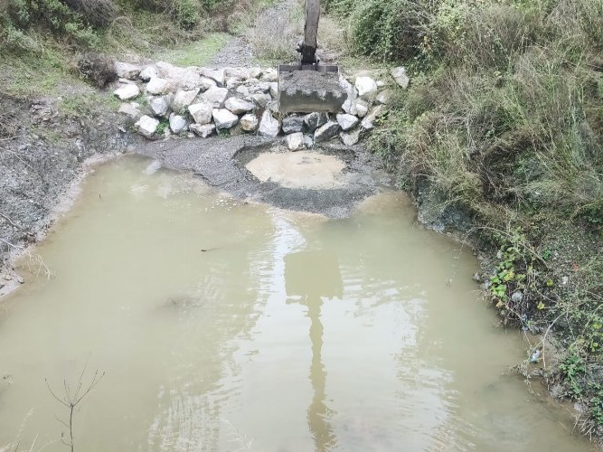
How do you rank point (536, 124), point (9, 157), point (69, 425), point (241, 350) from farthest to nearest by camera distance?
point (9, 157) → point (536, 124) → point (241, 350) → point (69, 425)

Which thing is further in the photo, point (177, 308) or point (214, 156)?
point (214, 156)

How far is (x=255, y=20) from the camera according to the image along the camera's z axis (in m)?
11.1

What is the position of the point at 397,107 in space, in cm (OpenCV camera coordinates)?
(131, -162, 725)

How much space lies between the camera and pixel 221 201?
20.5ft

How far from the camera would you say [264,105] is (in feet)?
25.3

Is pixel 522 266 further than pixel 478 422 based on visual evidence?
Yes

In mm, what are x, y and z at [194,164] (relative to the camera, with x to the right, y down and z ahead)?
(-1419, -811, 6993)

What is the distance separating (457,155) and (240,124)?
3.36 metres

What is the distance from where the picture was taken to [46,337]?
424 centimetres

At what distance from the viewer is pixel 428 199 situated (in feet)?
19.3

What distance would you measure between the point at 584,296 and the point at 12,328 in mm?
4579

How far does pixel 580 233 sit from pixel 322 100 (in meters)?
3.76

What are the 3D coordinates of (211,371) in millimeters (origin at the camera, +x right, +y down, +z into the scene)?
(-677, 1103, 3980)

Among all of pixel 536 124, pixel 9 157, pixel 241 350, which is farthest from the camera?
pixel 9 157

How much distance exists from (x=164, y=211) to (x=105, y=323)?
193 centimetres

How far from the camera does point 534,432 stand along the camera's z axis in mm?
3543

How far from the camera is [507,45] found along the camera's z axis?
6115mm

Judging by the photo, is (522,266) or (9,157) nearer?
(522,266)

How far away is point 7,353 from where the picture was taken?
13.4 ft

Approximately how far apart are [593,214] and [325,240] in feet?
8.00

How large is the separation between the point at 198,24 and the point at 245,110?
3675 millimetres

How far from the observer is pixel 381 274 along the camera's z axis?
5.07 metres
